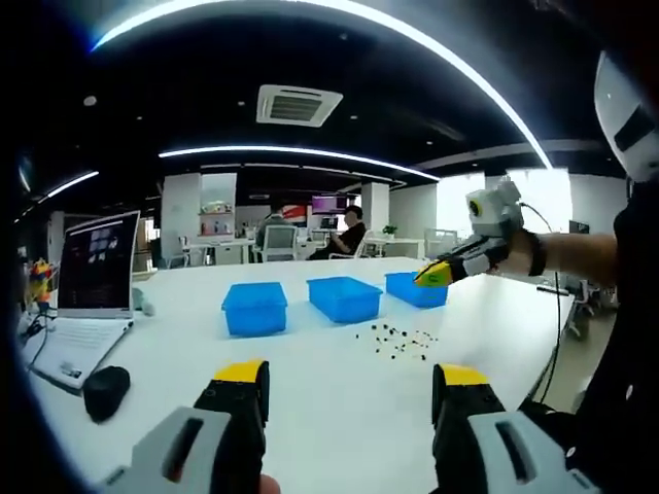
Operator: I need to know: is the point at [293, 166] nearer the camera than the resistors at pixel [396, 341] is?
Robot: no
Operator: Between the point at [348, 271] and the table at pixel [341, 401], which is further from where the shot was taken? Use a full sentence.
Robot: Of the table at pixel [341, 401] and the point at [348, 271], the more distant from the viewpoint is the point at [348, 271].
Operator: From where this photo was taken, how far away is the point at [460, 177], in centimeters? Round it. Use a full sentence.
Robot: The z-distance from the camera to the point at [460, 177] is 415 cm.
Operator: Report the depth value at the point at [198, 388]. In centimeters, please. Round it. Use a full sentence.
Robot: The point at [198, 388] has a depth from the camera of 19 cm.
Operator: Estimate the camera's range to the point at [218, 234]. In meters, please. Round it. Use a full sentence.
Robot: The point at [218, 234] lies at roughly 3.46 m from the camera.
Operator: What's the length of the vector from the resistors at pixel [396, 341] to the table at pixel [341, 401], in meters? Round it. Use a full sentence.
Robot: The resistors at pixel [396, 341] and the table at pixel [341, 401] sit about 0.17 m from each other.
